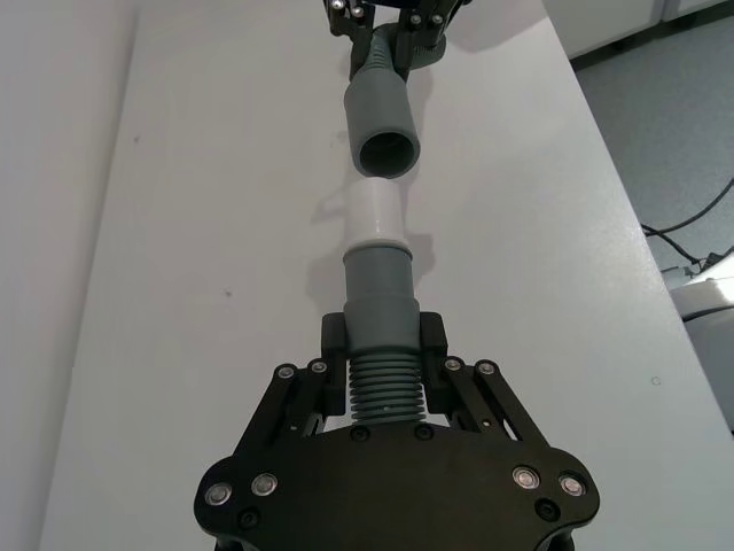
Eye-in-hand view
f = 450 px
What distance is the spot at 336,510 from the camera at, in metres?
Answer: I'd say 0.097 metres.
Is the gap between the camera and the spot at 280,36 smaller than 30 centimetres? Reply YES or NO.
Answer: NO
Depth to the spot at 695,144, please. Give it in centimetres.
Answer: Looks like 119.0 centimetres.
